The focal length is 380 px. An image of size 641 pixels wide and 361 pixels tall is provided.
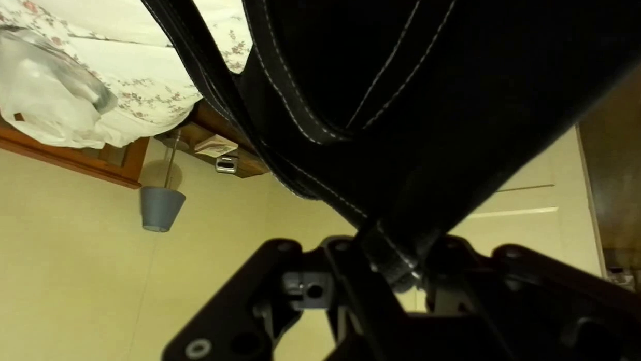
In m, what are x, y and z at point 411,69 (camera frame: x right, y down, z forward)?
(0.038, -0.046, 0.157)

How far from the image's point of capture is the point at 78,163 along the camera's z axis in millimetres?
1539

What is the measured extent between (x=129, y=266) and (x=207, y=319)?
1.789 meters

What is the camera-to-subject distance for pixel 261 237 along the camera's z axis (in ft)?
7.404

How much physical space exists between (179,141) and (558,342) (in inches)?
76.84

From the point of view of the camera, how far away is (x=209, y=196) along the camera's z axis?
2.021m

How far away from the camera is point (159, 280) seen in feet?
5.719

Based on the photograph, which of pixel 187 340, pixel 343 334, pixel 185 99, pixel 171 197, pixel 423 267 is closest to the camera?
pixel 187 340

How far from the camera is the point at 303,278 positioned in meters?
0.114

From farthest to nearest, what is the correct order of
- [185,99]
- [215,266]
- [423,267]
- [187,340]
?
1. [215,266]
2. [185,99]
3. [423,267]
4. [187,340]

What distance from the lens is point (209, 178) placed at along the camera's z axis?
2.038m

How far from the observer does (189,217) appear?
1.918 m

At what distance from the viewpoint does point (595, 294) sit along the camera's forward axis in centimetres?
10.1

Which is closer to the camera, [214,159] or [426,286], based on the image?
[426,286]

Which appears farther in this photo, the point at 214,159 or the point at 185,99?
the point at 214,159

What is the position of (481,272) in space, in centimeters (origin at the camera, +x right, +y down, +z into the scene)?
(4.4, 2.5, 10.4)

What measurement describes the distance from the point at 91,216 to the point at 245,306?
5.739 feet

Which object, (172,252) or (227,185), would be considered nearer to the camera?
(172,252)

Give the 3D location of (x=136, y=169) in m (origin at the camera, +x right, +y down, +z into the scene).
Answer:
(-0.834, -0.050, 1.732)

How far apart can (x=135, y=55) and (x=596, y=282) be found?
110.6 centimetres

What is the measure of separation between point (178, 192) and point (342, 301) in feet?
5.812

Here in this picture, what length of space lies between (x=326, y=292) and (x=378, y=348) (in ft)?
0.149

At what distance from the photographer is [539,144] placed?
0.137 metres
